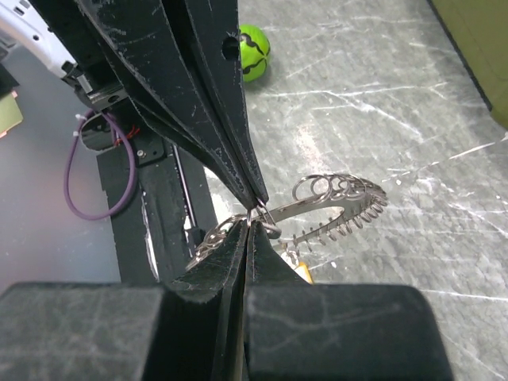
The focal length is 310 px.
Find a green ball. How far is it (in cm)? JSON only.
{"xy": [255, 44], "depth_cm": 44.2}
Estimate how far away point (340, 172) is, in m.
0.439
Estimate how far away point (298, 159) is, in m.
0.455
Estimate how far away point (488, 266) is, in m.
0.375
